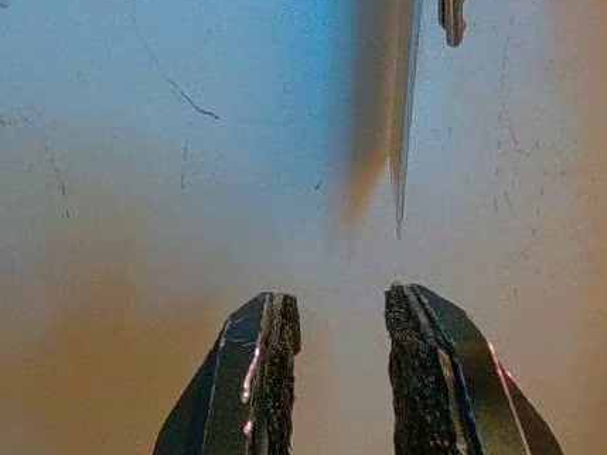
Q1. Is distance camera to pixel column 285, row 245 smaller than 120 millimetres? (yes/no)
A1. No.

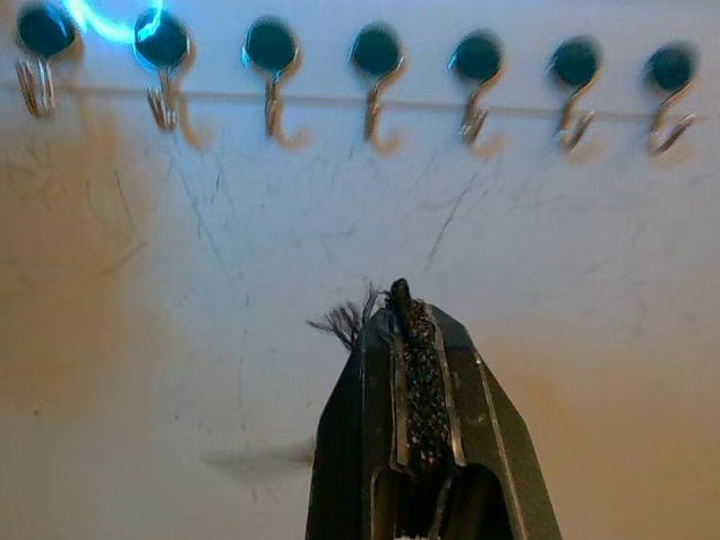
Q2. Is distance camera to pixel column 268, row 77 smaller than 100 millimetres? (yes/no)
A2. No.

